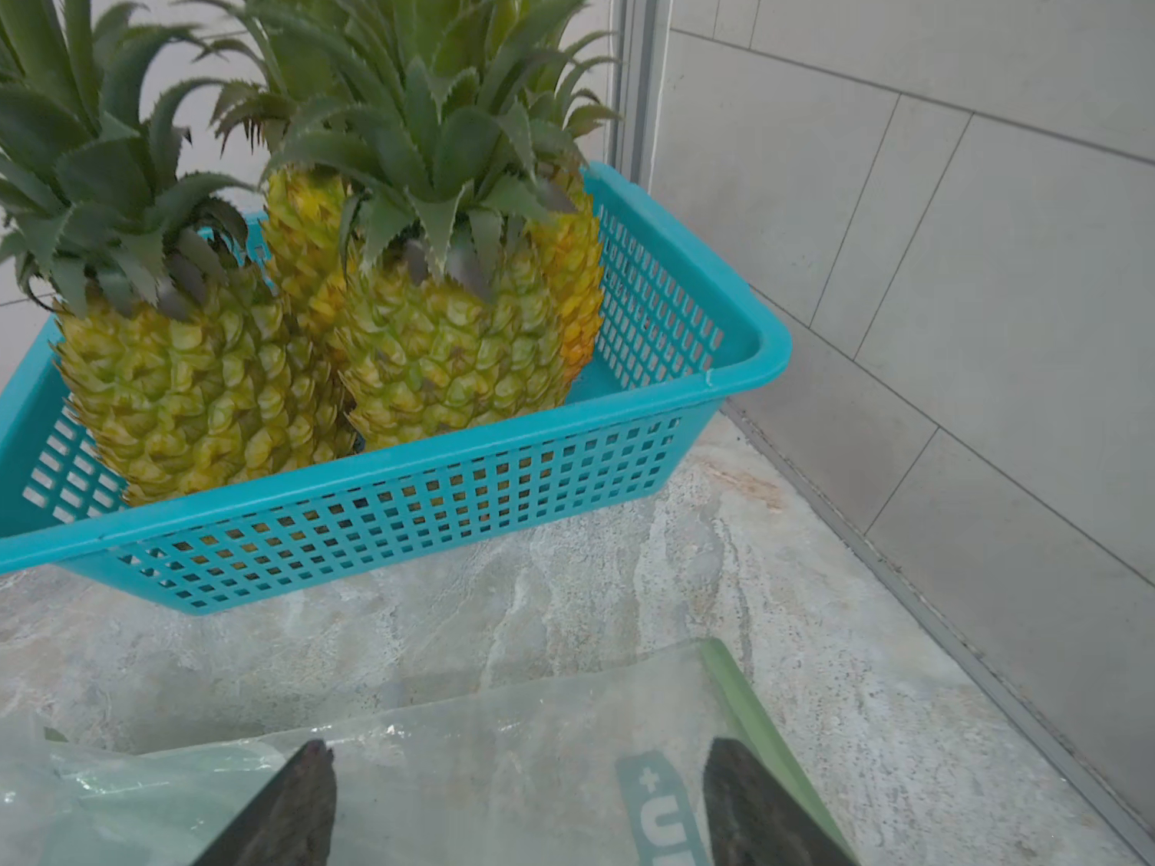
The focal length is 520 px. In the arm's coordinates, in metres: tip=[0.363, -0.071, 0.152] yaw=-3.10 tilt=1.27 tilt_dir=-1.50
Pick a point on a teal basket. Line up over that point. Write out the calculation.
Teal basket: pixel (362, 521)
Spot straight below the gripper: below the picture
Gap right in the picture ≈ -0.082 m
Gap up in the picture ≈ 0.122 m
Picture right, in the arm's axes = (cos(yaw), sin(yaw)) = (cos(-3.10), sin(-3.10)) = (-0.999, -0.042)
Picture up, in the arm's axes = (-sin(yaw), cos(yaw)) = (0.042, -0.999)
Move = gap right · picture right + gap up · picture up = -0.082 · (-0.999, -0.042) + 0.122 · (0.042, -0.999) = (0.087, -0.118) m
Target = tip + move = (0.363, -0.071) + (0.087, -0.118) = (0.450, -0.189) m
Distance to move = √(0.087² + (-0.118)²) = 0.147 m
Lined up already (within 0.02 m)? 0.147 ≥ 0.02, so no
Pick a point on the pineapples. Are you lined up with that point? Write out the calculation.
Pineapples: pixel (186, 395)
Spot straight below the gripper: below the picture
Gap right in the picture ≈ -0.137 m
Gap up in the picture ≈ 0.132 m
Picture right, in the arm's axes = (cos(yaw), sin(yaw)) = (cos(-3.10), sin(-3.10)) = (-0.999, -0.042)
Picture up, in the arm's axes = (-sin(yaw), cos(yaw)) = (0.042, -0.999)
Move = gap right · picture right + gap up · picture up = -0.137 · (-0.999, -0.042) + 0.132 · (0.042, -0.999) = (0.142, -0.126) m
Target = tip + move = (0.363, -0.071) + (0.142, -0.126) = (0.505, -0.197) m
Distance to move = √(0.142² + (-0.126)²) = 0.190 m
Lined up (within 0.02 m)? 0.190 ≥ 0.02, so no
